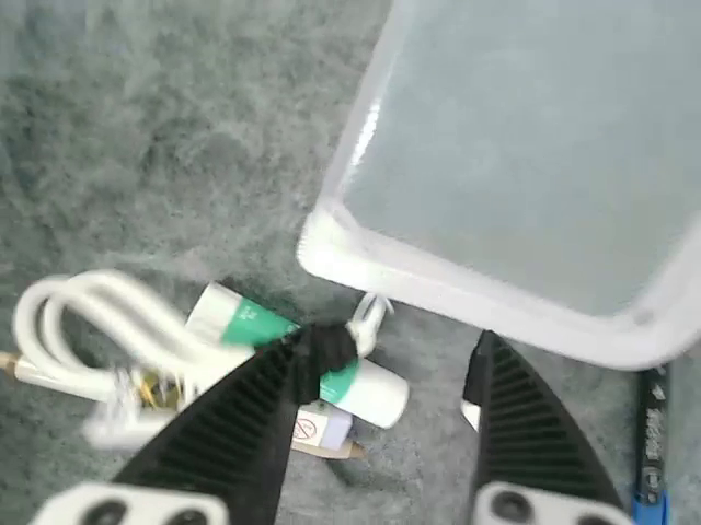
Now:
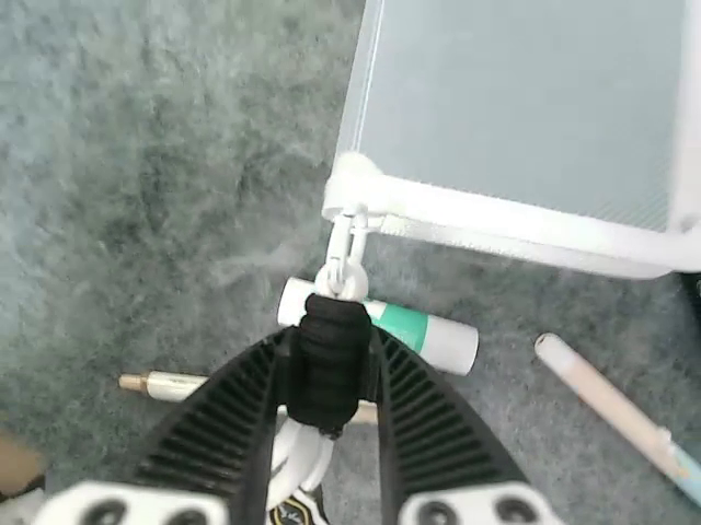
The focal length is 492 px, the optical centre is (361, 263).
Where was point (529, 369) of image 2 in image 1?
[448, 419]
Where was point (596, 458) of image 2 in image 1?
hidden
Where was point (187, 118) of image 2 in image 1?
[77, 44]
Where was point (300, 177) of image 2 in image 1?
[230, 165]
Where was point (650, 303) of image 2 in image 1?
[594, 386]
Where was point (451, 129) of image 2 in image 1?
[441, 152]
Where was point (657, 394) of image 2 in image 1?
hidden
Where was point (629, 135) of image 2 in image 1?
[652, 213]
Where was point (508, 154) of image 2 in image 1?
[502, 201]
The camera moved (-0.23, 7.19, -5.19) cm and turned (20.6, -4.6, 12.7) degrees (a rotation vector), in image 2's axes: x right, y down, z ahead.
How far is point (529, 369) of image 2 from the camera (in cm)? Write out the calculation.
In image 1: (448, 419)
Lens distortion: small
Without the rotation = (448, 419) rotated by (-20.6, 4.6, -12.7) degrees = (574, 619)
Disparity in y = 619 - 369 = 250 px
Pixels from centre = 619 - 263 = 356 px
Depth = (focal length * move down - pixels from centre * move ahead) / disparity = (492 * 7.19 - 356 * (-5.19)) / 250 = (3537.48 - (-1847.64)) / 250 = 5385.12 / 250 = 21.5 cm
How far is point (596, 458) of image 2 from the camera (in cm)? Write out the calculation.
In image 1: hidden, so can't triangulate
Depth by eye ≈ 21.8 cm
